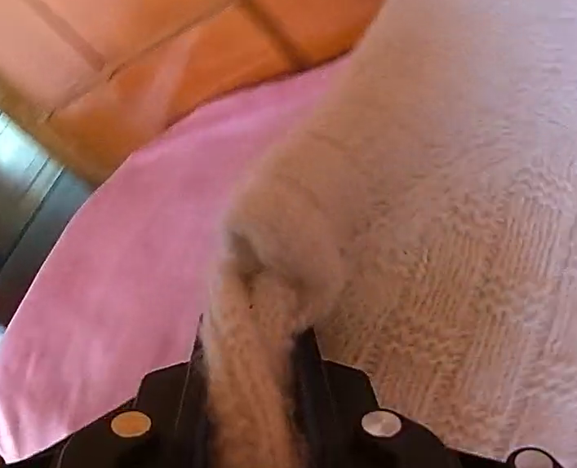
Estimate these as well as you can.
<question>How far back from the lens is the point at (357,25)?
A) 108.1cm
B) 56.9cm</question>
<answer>B</answer>
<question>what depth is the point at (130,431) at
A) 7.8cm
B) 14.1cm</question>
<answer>A</answer>
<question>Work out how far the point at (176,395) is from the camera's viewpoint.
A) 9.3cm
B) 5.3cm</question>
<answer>A</answer>
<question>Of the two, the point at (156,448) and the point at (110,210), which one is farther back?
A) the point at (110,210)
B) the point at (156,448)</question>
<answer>A</answer>
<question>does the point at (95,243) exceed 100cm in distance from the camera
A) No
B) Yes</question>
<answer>A</answer>
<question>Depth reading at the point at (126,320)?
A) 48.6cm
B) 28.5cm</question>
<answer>A</answer>
